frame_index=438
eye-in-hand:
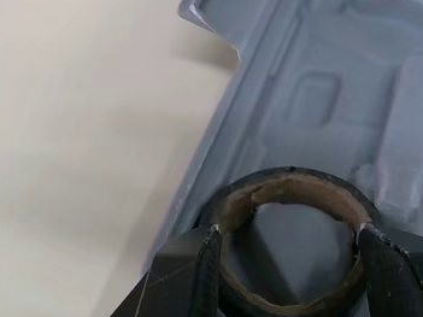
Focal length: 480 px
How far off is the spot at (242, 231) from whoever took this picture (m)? 0.114 m.
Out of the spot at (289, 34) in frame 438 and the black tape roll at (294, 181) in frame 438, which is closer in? The black tape roll at (294, 181) in frame 438.
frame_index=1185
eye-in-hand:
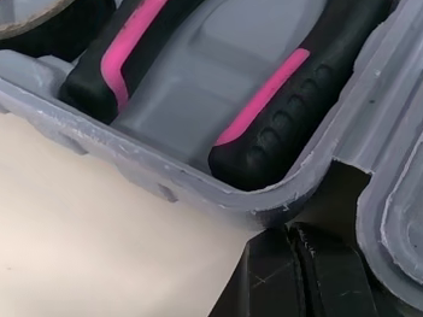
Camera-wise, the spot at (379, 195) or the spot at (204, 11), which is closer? The spot at (379, 195).
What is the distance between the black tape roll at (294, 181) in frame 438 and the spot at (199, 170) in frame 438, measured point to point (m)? 0.024 m.
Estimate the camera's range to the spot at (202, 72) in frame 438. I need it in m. 0.160 m.
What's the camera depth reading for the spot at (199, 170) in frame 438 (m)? 0.115 m.
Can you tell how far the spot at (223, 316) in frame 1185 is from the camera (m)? 0.068 m.
